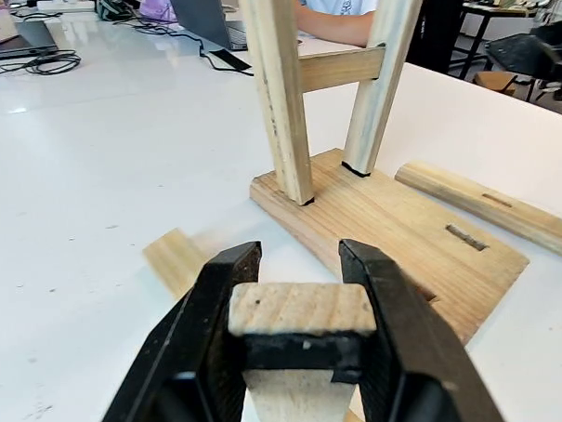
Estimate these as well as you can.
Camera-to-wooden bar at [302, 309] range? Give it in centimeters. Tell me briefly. I'd estimate 6.0 centimeters.
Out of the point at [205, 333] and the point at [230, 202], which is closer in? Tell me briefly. The closer one is the point at [205, 333].
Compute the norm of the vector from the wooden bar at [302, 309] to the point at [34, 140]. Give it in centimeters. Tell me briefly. roughly 47.1 centimeters
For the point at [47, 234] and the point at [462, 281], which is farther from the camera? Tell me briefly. That would be the point at [47, 234].
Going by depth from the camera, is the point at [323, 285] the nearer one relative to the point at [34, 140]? yes
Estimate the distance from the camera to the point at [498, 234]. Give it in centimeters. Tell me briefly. It's about 27.9 centimeters away.
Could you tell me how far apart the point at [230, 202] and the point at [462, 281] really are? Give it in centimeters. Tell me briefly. About 22.4 centimeters, straight-line.
